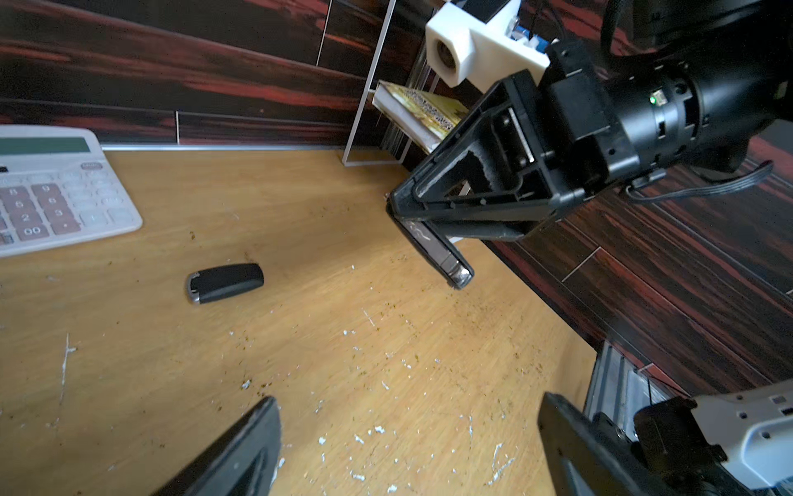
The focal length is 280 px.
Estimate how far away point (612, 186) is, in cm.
12.8
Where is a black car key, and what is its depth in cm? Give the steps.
Location: (224, 281)
Endpoints: (220, 266), (228, 297)
Span in the image = √((228 - 220)² + (297 - 266)²) = 32 px
Actual span ≈ 3.9 cm
Depth = focal length × actual span / span in the image = 280 × 3.9 / 32 = 34.1 cm
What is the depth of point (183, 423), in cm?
24.0
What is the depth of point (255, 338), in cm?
31.1
